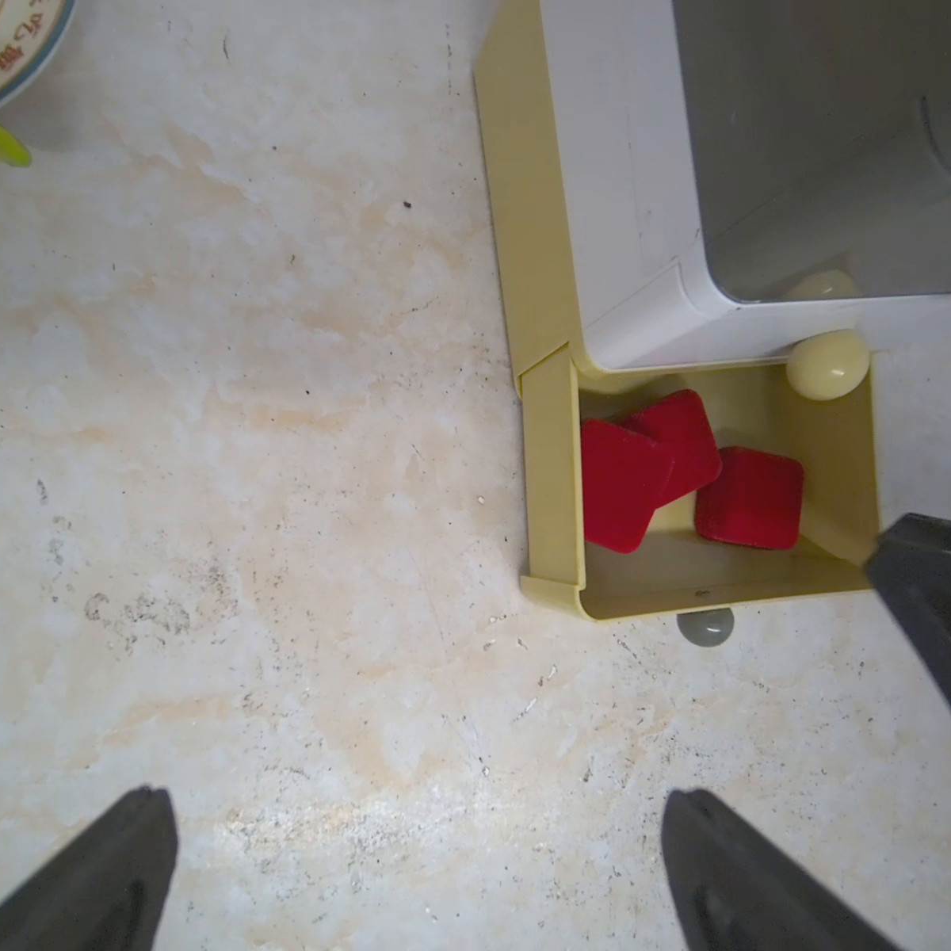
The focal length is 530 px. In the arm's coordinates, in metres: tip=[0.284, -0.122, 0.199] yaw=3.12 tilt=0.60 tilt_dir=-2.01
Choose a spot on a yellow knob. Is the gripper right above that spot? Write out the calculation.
Yellow knob: pixel (830, 358)
Where the gripper would land: (305, 633)
Error right in the picture ≈ 0.198 m
Error up in the picture ≈ 0.113 m
Picture right, in the arm's axes = (cos(yaw), sin(yaw)) = (cos(3.12), sin(3.12)) = (-1.000, 0.022)
Picture up, in the arm's axes = (-sin(yaw), cos(yaw)) = (-0.022, -1.000)
Move = error right × picture right + error up × picture up = 0.198 × (-1.000, 0.022) + 0.113 × (-0.022, -1.000) = (-0.200, -0.109) m
New position = tip + move = (0.284, -0.122) + (-0.200, -0.109) = (0.084, -0.231) m
Length of the move = √((-0.200)² + (-0.109)²) = 0.228 m
Lined up (within 0.02 m)? 0.228 ≥ 0.02, so no
